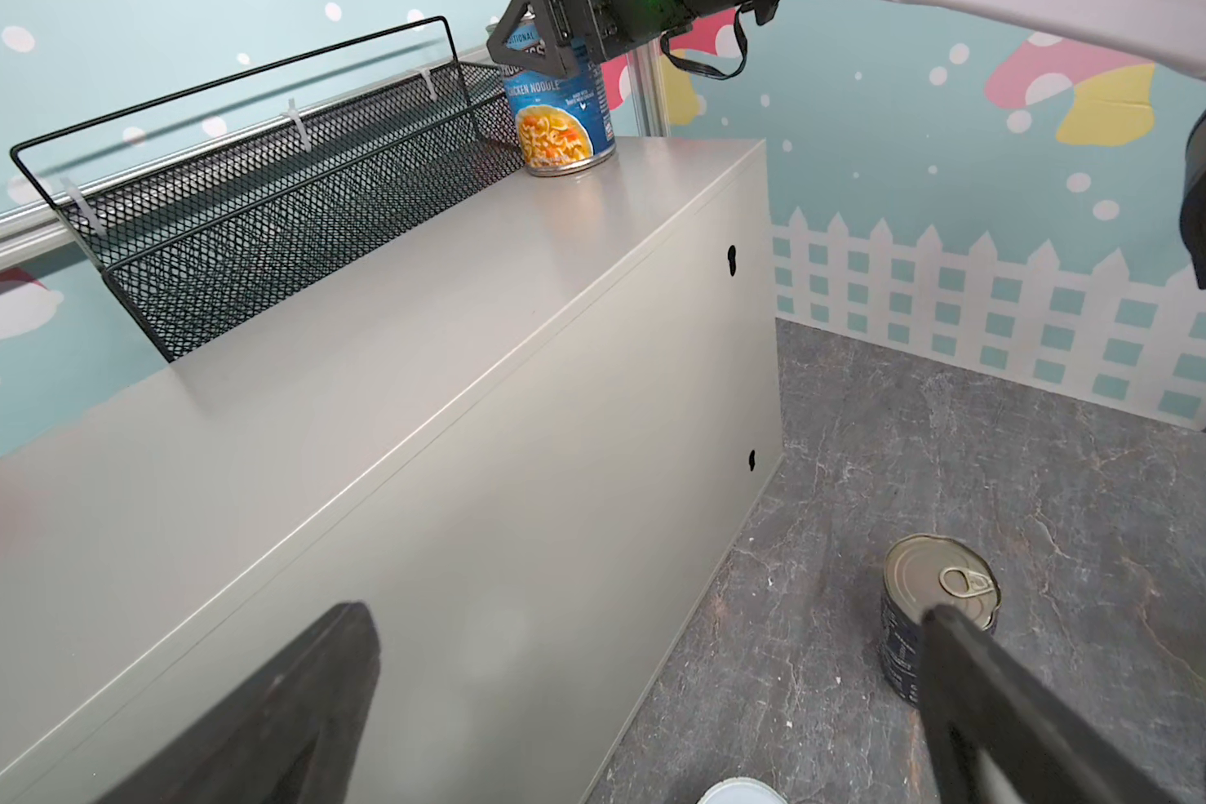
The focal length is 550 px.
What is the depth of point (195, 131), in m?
0.482
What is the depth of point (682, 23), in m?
0.389
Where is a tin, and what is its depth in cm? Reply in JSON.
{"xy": [561, 109], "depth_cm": 44.0}
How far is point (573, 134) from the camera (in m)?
0.451
